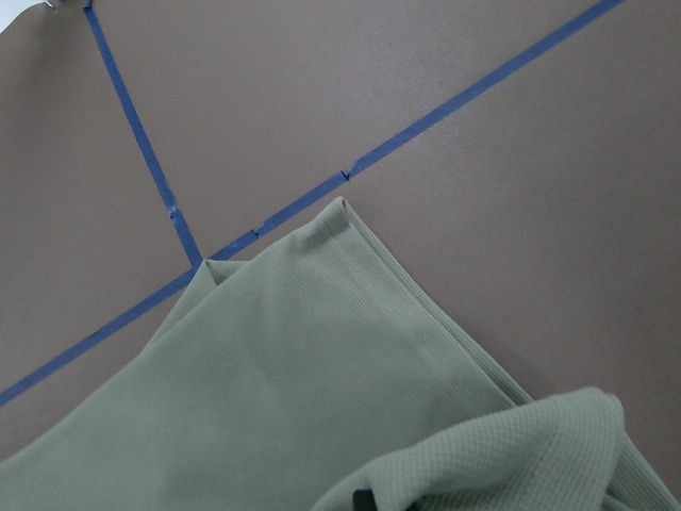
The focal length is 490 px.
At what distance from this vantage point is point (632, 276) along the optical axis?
27.8cm

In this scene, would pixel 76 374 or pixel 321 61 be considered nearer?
pixel 76 374

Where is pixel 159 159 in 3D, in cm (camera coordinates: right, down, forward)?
(-15.2, -7.9, 40.8)

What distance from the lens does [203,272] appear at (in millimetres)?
351

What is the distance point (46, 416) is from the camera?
348 mm

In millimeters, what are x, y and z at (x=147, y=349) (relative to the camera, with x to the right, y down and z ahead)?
(-135, 66, 341)

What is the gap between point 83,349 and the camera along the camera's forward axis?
1.185ft

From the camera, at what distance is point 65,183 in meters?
0.43

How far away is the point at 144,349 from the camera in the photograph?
1.125 ft

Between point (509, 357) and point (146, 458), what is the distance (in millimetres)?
233

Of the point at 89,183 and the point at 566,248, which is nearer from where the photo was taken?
the point at 566,248

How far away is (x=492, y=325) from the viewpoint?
0.29 meters

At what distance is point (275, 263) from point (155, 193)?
0.13 m

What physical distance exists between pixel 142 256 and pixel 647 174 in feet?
1.15

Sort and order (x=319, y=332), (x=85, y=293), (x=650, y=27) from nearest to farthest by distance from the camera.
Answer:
(x=319, y=332)
(x=650, y=27)
(x=85, y=293)

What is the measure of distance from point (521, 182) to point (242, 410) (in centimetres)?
22.8

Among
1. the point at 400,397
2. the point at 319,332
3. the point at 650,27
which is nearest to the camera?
the point at 400,397

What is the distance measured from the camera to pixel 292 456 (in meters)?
0.29

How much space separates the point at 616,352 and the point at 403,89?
0.23 meters

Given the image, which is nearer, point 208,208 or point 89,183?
point 208,208

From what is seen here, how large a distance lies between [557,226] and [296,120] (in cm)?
20.5

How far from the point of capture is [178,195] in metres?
0.39

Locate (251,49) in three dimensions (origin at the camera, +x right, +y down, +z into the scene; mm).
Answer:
(-78, -176, 424)
